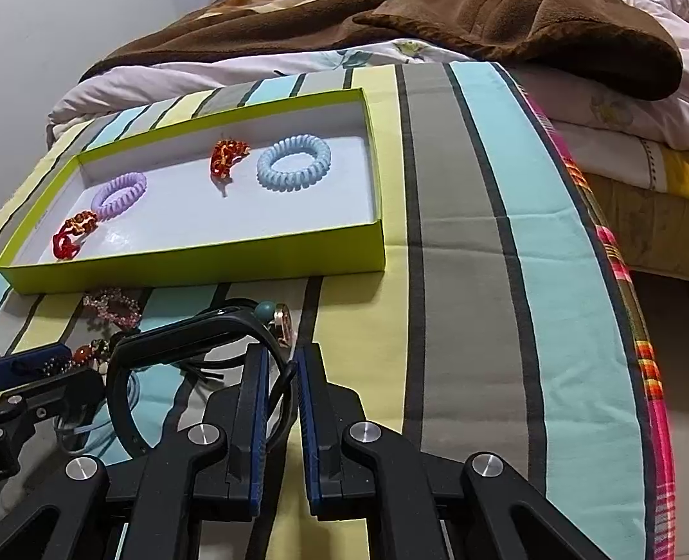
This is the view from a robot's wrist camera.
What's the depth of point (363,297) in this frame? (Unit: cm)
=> approximately 19.4 centimeters
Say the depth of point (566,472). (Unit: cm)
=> approximately 12.2 centimeters
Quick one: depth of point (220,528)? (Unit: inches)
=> approximately 5.0 inches
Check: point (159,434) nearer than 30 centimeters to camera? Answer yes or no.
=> yes
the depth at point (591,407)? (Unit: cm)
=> approximately 13.6 centimeters
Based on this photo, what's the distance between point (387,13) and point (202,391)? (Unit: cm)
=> approximately 63.8 centimeters
